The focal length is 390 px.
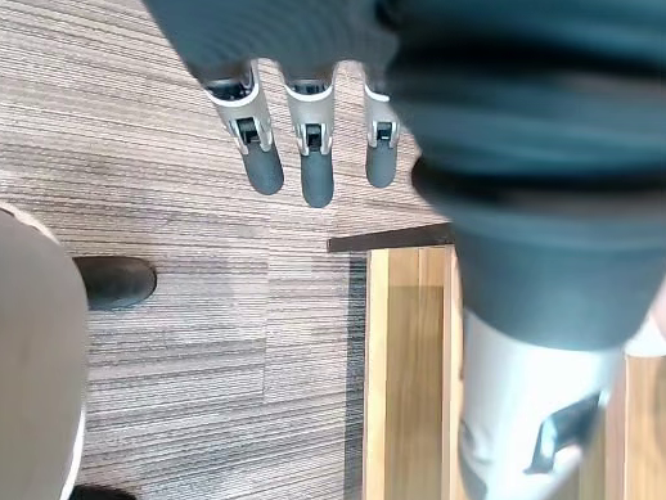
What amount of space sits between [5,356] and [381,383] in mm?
487

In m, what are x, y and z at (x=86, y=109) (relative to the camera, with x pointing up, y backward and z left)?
(0.175, -0.492, 0.307)

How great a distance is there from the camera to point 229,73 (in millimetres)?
95

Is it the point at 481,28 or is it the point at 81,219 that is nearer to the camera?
the point at 481,28

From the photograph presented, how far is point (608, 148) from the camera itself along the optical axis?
4.6 centimetres

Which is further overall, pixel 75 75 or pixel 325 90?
pixel 75 75

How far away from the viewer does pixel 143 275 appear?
0.50 m

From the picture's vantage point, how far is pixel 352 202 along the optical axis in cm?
66.1

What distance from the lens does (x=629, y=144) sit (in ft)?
0.15

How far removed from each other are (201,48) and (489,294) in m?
0.08

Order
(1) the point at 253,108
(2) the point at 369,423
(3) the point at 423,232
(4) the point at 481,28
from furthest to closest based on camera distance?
(2) the point at 369,423
(3) the point at 423,232
(1) the point at 253,108
(4) the point at 481,28

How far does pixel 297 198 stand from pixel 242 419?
0.34 meters

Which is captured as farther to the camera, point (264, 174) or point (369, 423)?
point (369, 423)

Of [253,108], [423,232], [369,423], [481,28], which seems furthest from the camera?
[369,423]

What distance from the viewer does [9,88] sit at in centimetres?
45.9

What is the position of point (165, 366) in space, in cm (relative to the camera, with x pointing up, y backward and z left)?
(-15.8, -53.4, 22.7)

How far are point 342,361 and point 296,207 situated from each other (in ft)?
0.88

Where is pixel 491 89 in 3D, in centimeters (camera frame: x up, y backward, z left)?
(2.0, -4.7, -1.9)

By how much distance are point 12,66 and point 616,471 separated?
27.86 inches

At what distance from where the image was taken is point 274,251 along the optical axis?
23.62 inches

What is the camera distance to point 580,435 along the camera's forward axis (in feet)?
0.21

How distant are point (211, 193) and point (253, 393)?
30.4cm

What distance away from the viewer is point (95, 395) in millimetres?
499
